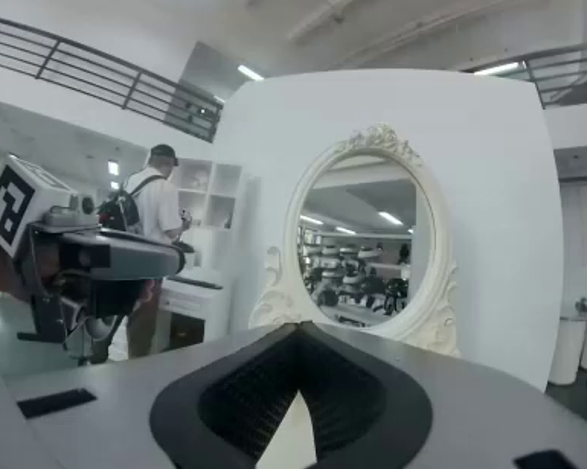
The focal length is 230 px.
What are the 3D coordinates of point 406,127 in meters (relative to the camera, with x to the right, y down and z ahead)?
(0.622, -0.583, 1.096)

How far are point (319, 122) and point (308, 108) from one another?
11.31 inches

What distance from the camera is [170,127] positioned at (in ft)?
10.96

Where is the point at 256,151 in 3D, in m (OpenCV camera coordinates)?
(-0.393, -0.869, 2.311)

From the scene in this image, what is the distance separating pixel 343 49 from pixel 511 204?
215.18 inches

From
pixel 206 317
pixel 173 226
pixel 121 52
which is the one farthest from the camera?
pixel 121 52

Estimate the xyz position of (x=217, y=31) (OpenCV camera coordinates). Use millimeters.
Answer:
(-1575, -3950, 3424)

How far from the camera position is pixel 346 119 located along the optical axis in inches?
57.09

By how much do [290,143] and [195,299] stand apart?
1.47 meters

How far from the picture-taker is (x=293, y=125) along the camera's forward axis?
1931 millimetres

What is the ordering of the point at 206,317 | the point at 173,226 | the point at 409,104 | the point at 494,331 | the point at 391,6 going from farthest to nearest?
the point at 391,6 → the point at 206,317 → the point at 173,226 → the point at 409,104 → the point at 494,331

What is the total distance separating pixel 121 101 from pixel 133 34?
1.32 meters

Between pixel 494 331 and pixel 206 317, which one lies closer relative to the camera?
pixel 494 331

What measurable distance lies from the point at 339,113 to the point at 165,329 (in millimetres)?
2535

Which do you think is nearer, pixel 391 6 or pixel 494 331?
pixel 494 331

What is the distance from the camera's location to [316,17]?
3.46m

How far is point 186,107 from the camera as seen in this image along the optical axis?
3464 millimetres

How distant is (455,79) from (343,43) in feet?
15.40

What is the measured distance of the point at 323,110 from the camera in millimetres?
1660

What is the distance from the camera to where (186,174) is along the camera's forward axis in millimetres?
2108

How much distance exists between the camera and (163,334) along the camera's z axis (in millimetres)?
2102

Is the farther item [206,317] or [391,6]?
[391,6]

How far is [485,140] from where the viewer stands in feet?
2.55
